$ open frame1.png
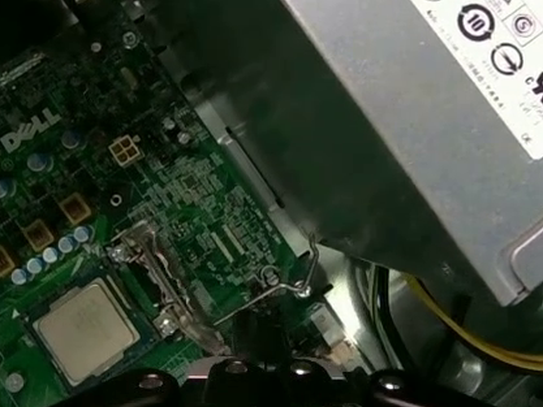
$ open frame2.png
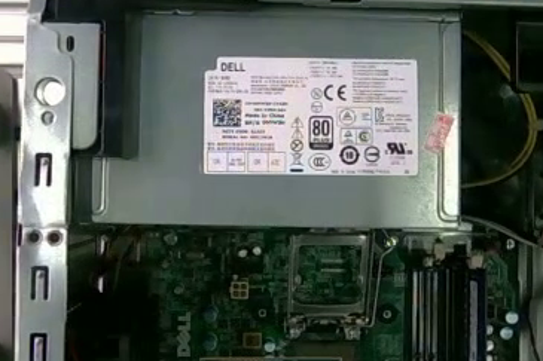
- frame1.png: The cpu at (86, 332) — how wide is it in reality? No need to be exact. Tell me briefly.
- 33mm, roughly.
